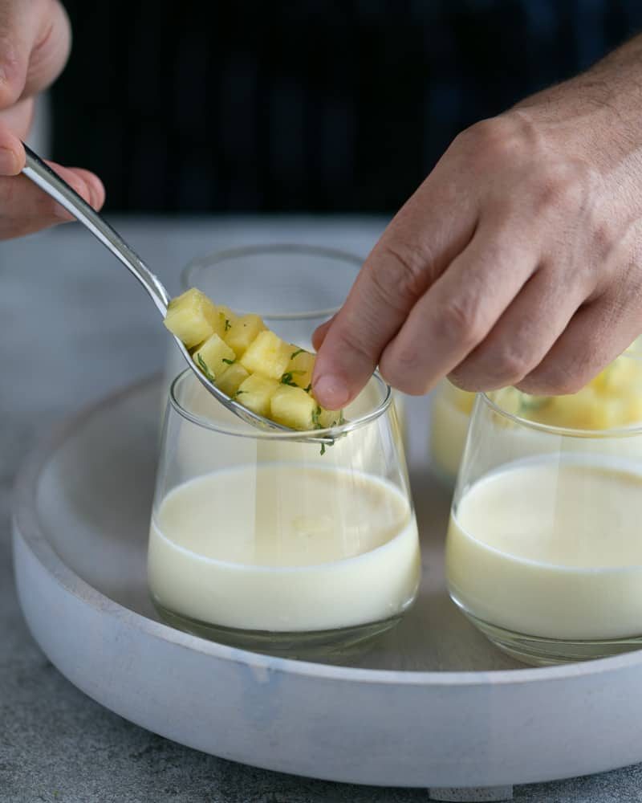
1. How wide is the clear drinking glass at (x=281, y=527) where the fingers would close on it? Measure in centimeters. Digits only.
9
2. narrower than 3 cm, the pineapple cube at (x=192, y=317)?
yes
